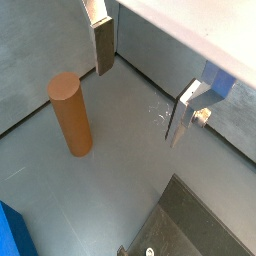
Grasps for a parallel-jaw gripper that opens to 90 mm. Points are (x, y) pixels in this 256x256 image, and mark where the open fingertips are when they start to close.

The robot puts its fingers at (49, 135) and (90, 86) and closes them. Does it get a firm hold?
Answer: Yes

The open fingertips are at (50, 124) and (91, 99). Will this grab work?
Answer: Yes

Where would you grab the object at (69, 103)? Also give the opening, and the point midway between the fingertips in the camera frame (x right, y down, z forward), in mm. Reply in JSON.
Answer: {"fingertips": [[47, 117], [91, 98]], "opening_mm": 63, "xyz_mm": [-77, -22, 219]}

